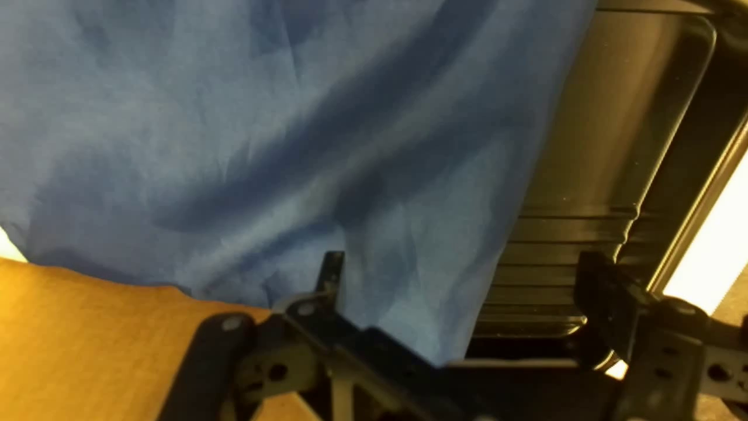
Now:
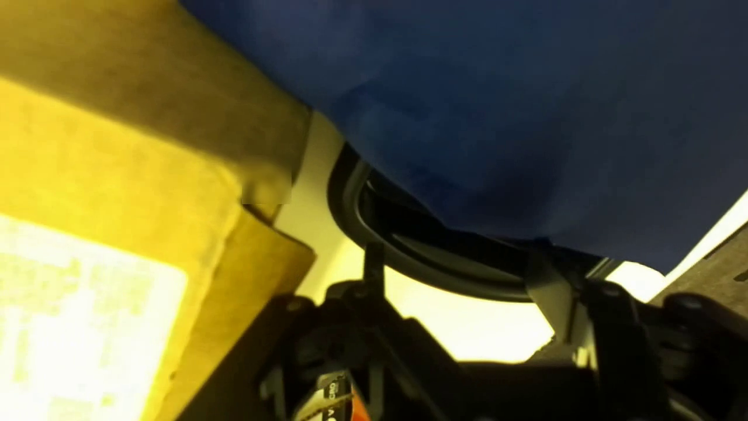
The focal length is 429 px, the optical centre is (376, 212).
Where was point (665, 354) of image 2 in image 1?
on the gripper
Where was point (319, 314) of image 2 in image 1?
on the gripper
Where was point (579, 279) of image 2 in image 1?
on the gripper
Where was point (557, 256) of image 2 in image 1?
on the gripper
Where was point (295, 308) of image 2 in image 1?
on the gripper
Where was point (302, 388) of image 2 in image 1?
on the gripper
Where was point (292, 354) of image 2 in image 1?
on the gripper
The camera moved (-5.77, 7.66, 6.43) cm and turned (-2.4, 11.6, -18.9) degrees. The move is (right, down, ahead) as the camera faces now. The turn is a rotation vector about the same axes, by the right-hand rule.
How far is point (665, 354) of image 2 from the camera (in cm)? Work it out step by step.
Same point in image 1: it moves with the camera, so can't triangulate
Estimated depth ≈ 11.5 cm
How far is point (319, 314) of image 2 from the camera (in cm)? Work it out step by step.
Same point in image 1: it moves with the camera, so can't triangulate
Estimated depth ≈ 11.9 cm
